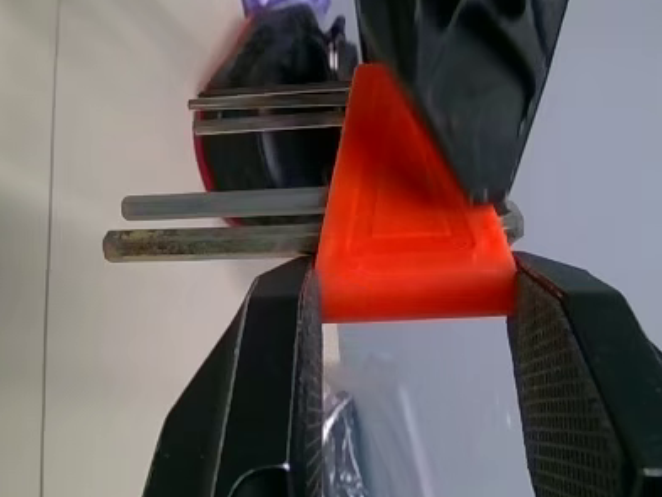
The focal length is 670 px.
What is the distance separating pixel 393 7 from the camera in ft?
0.29

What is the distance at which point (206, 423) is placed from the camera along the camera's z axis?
6.6cm

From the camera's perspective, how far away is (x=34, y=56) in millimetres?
282

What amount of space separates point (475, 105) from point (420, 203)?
0.02 m

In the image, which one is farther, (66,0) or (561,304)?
(66,0)

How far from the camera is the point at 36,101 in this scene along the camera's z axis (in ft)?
0.92

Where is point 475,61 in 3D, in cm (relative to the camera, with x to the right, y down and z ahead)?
(1.9, -2.5, 8.9)

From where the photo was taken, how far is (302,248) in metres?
0.11

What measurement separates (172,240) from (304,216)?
0.075ft

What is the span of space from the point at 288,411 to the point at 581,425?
0.03 metres

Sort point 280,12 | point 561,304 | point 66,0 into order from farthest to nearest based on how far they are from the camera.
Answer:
point 280,12 → point 66,0 → point 561,304

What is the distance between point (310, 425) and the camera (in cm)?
7.1

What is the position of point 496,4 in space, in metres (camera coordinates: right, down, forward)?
(0.022, -0.032, 0.087)

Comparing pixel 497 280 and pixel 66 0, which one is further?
pixel 66 0

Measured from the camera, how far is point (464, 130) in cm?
9.1

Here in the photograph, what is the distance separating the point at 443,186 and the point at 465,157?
0.033 ft

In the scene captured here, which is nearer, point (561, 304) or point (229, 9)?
point (561, 304)

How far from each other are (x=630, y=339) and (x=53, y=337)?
243 millimetres

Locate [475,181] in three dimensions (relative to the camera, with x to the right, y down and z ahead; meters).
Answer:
(0.020, -0.009, 0.094)

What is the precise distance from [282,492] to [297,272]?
35mm

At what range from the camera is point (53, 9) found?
0.30 meters

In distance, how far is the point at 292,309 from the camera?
78 millimetres

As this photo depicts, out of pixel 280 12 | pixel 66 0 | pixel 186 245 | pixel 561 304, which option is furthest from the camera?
pixel 280 12
